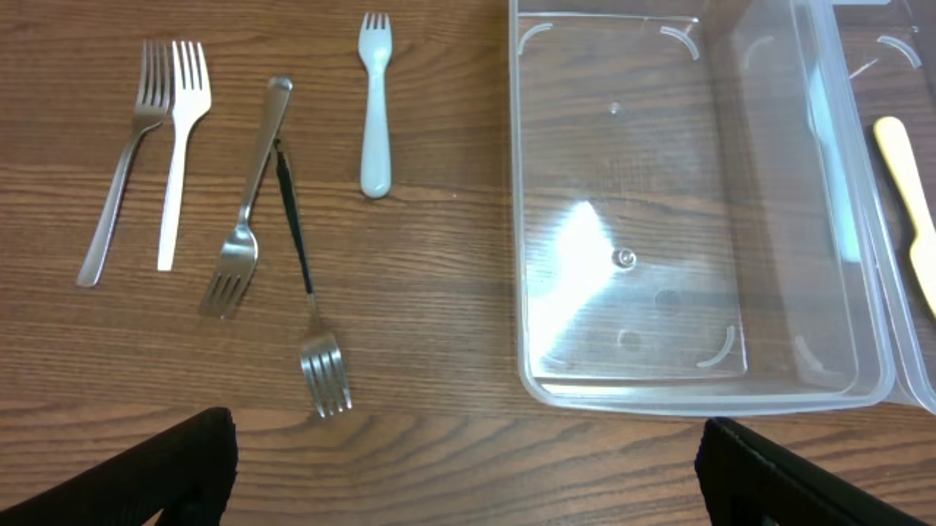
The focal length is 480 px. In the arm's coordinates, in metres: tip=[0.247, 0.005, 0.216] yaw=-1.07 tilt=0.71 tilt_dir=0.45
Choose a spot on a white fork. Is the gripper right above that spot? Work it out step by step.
White fork: at (193, 88)
Where the gripper would land: (451, 399)
Error right in the image ~ -0.200 m
Error up in the image ~ 0.224 m
Image right, in the arm's axes = (cos(yaw), sin(yaw)) = (cos(-1.07), sin(-1.07)) = (0.480, -0.877)
Image up, in the arm's axes = (-sin(yaw), cos(yaw)) = (0.877, 0.480)
Move = error right * image right + error up * image up = -0.200 * (0.480, -0.877) + 0.224 * (0.877, 0.480) = (0.100, 0.283) m
New position = tip + move = (0.247, 0.005) + (0.100, 0.283) = (0.347, 0.288) m
Distance to move = sqrt(0.100**2 + 0.283**2) = 0.300 m
Lined up (within 0.02 m)? 0.300 >= 0.02, so no
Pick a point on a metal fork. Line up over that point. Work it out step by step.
Metal fork: at (154, 92)
Where the gripper would land: (451, 399)
Error right in the image ~ -0.229 m
Error up in the image ~ 0.219 m
Image right, in the arm's axes = (cos(yaw), sin(yaw)) = (cos(-1.07), sin(-1.07)) = (0.480, -0.877)
Image up, in the arm's axes = (-sin(yaw), cos(yaw)) = (0.877, 0.480)
Move = error right * image right + error up * image up = -0.229 * (0.480, -0.877) + 0.219 * (0.877, 0.480) = (0.082, 0.306) m
New position = tip + move = (0.247, 0.005) + (0.082, 0.306) = (0.329, 0.311) m
Distance to move = sqrt(0.082**2 + 0.306**2) = 0.317 m
Already lined up (within 0.02 m)? 0.317 >= 0.02, so no
